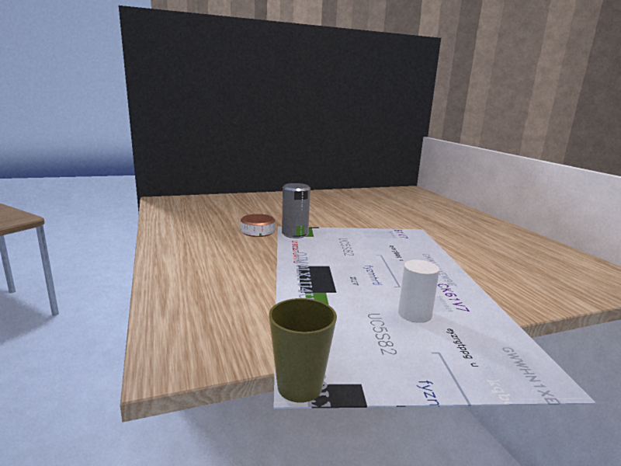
The distance from the camera to the spot at (275, 86) comes out to 132.3 cm.
Between the cylinder at (418, 290) and the cup at (301, 348), the one that comes first in depth is the cup.
From the look of it, the can at (296, 210) is 96.7 cm from the camera.
The direct distance between the cup at (301, 348) and the cylinder at (418, 290) works out to 26.4 cm.
The distance between the lens and the spot at (215, 245) is 93.2 cm.
The distance of the spot at (339, 358) from the can at (296, 210) is about 47.1 cm.
